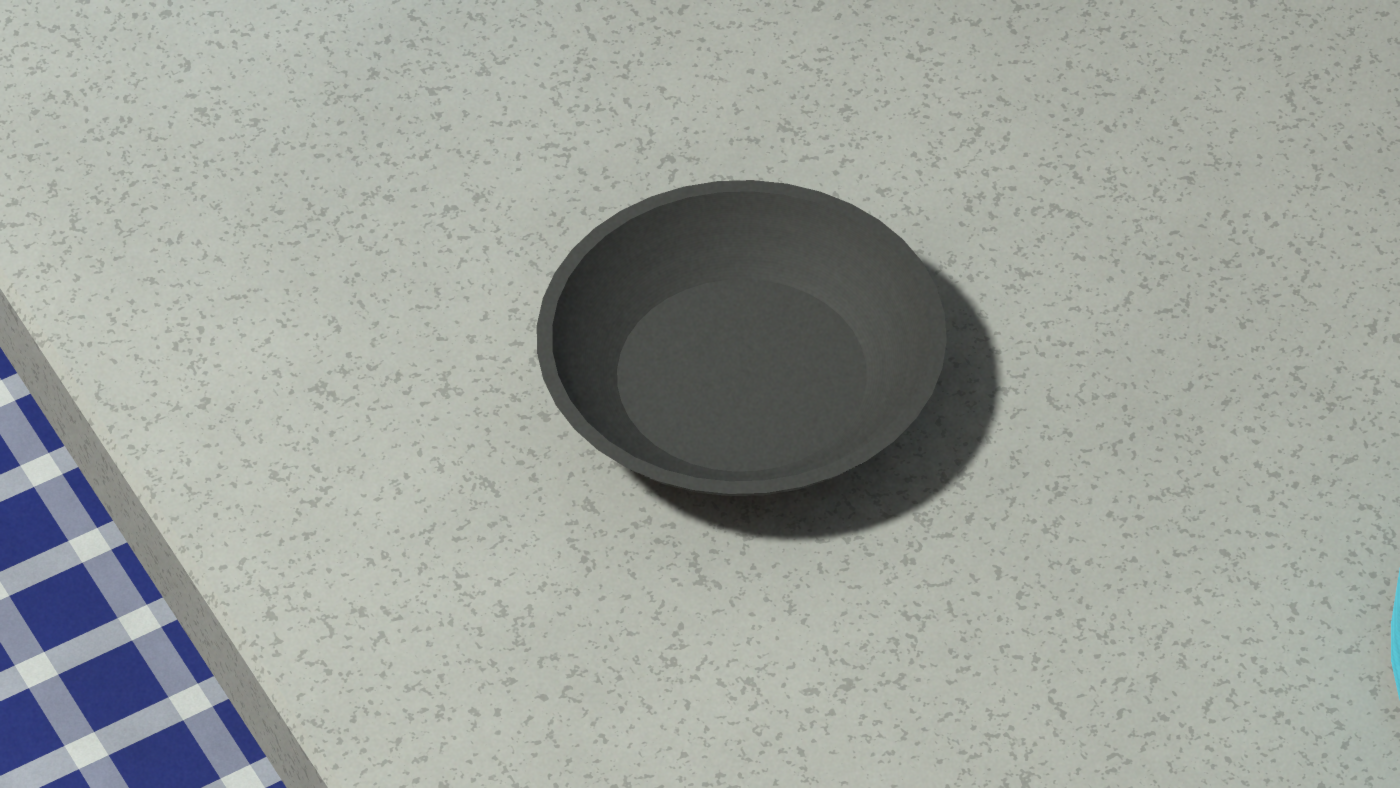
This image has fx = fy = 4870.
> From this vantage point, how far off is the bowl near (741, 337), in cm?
~95.0 cm.
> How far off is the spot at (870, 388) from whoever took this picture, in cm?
~94.0 cm.
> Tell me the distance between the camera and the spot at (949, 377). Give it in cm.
~94.8 cm.
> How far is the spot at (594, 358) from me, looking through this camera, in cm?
~94.3 cm.
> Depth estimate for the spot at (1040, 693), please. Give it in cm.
~90.0 cm.
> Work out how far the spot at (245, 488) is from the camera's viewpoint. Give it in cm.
~93.3 cm.
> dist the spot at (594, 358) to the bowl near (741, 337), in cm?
~3.0 cm.
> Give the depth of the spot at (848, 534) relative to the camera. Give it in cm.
~92.4 cm.
